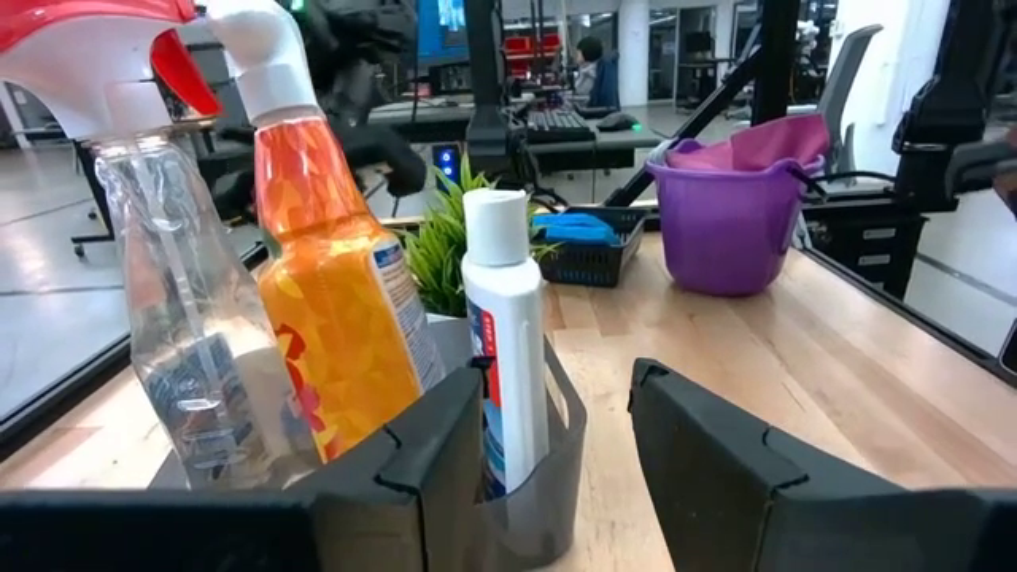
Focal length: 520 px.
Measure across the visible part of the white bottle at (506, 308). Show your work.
Actual size ≈ 12.8 cm
Opposite edges: (492, 191), (526, 477)
Size in the image = √((526 - 492)² + (477 - 191)²) = 288 px
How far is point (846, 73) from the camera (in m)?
2.121
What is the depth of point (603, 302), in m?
0.536
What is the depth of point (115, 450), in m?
0.366
